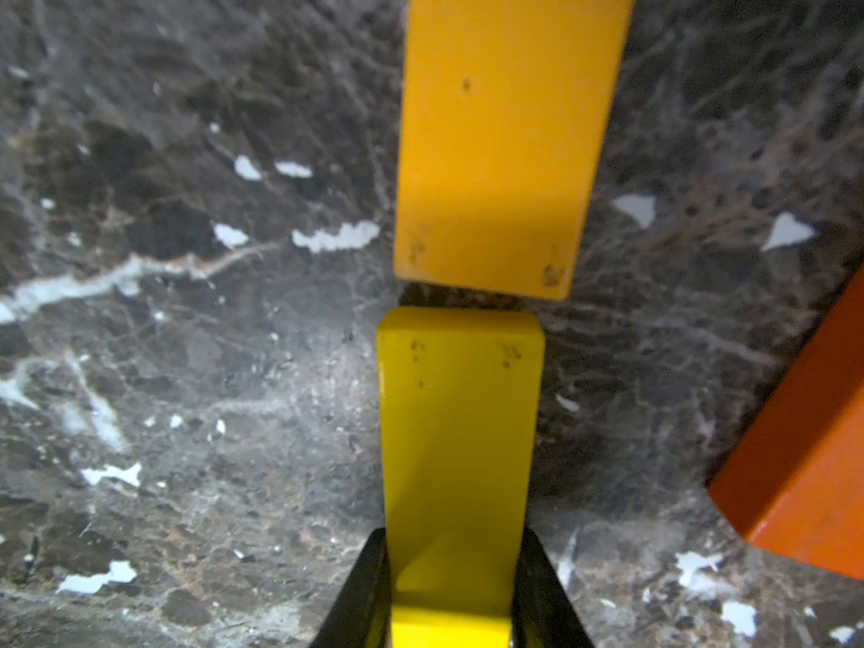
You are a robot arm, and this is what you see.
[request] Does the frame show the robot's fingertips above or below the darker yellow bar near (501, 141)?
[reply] below
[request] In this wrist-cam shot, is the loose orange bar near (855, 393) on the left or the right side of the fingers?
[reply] right
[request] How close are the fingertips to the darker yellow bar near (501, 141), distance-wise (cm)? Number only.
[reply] 9
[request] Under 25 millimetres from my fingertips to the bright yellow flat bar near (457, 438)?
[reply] nope
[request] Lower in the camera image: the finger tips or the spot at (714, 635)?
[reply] the spot at (714, 635)
